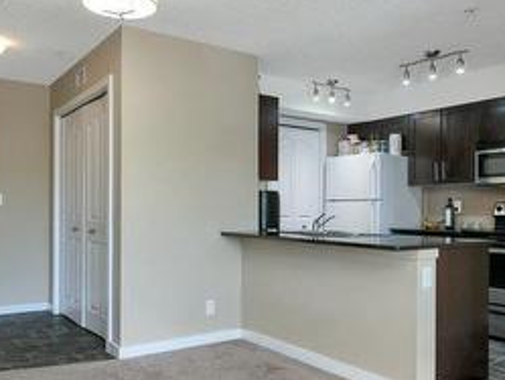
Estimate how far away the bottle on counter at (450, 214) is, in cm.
541.0
